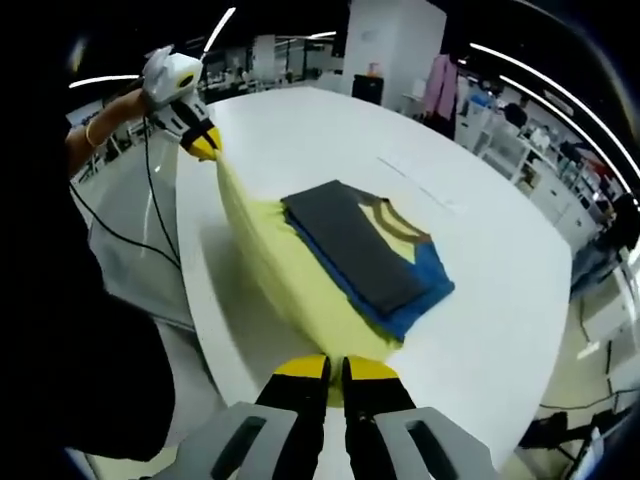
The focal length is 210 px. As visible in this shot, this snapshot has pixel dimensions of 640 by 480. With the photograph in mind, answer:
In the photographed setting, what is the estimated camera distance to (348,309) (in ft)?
0.916

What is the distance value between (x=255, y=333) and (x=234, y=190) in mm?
187

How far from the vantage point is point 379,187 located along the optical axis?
484 mm

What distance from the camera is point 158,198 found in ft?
1.178

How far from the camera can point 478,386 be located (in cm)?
22.1

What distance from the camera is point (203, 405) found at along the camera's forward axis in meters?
0.208

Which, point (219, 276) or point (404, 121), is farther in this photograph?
point (404, 121)

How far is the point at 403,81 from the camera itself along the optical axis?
199.2cm

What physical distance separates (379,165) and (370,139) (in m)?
0.204

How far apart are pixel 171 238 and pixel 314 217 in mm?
299

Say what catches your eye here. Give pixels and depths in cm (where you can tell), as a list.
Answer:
- yellow garment (290, 270)
- grey shirt (360, 245): 35.2 cm

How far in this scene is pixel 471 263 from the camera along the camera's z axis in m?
0.365

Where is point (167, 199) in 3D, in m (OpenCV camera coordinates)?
(-0.404, -0.143, 0.391)

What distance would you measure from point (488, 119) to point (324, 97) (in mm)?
1716

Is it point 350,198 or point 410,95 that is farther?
point 410,95

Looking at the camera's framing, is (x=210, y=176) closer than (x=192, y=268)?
No

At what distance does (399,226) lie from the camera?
394 mm

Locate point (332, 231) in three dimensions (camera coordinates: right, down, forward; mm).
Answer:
(1, -45, 363)
